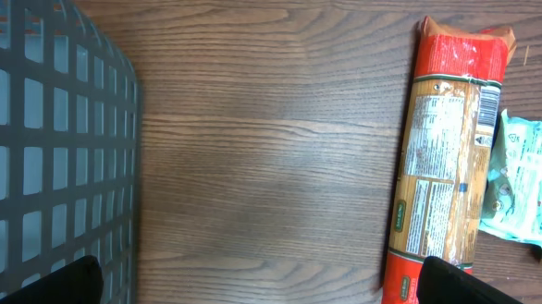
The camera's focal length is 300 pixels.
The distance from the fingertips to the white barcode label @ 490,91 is 0.318 m.
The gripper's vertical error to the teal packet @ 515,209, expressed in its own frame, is 0.093 m down.
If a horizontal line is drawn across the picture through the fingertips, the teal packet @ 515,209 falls above it.
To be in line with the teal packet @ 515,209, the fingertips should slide 0.257 m to the right.
